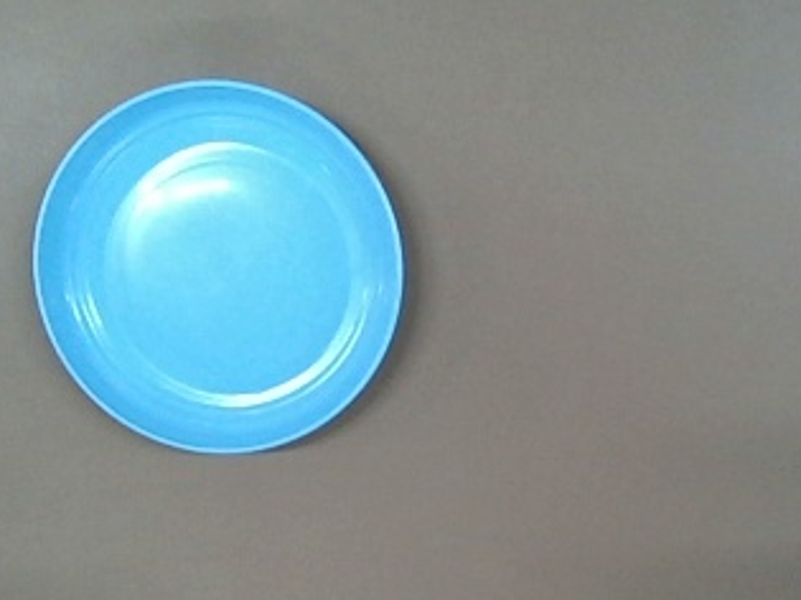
- Which way, right or left, should the blue plate located at (217, 245) be shifted to be centred horizontally in the image? Return JSON.
- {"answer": "right"}
- The gripper's maximum opening is 100 mm. Is the blue plate located at (217, 245) narrow enough to go between the fingers? Return JSON.
- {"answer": false}
